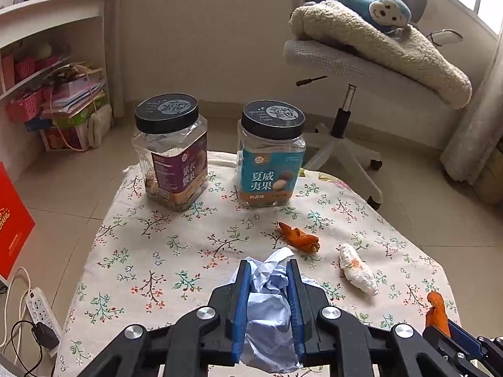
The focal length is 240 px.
Input: In this image, is the wadded white tissue seen at (358, 269) narrower than 0.05m?
A. No
B. Yes
Output: B
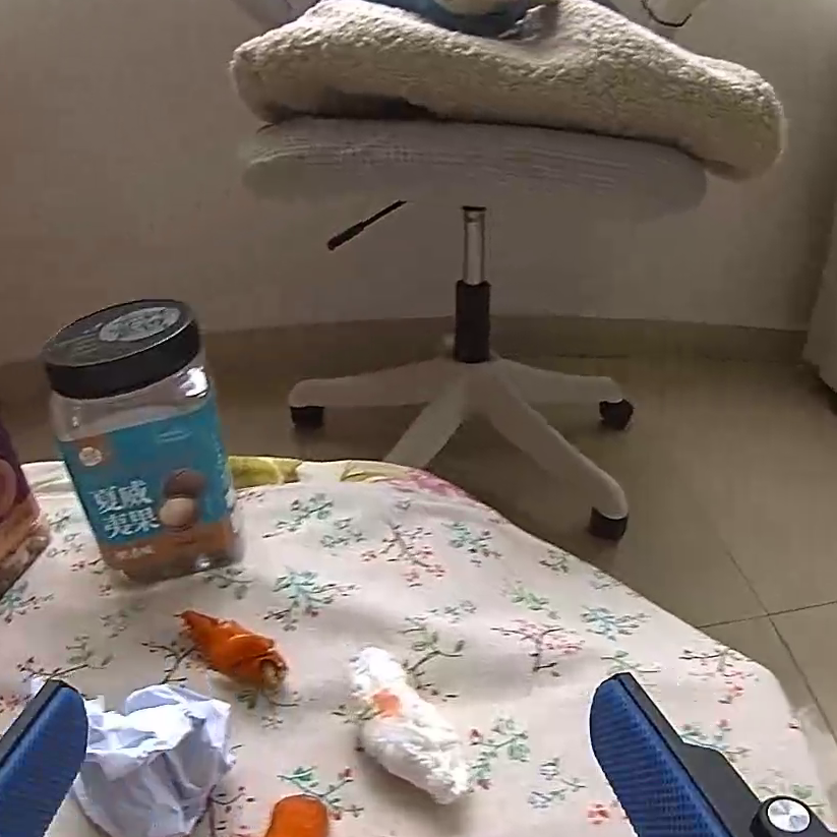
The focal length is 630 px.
Input: In this image, is the white wad seen at (409, 725) narrower than 0.09m?
A. No
B. Yes
Output: B
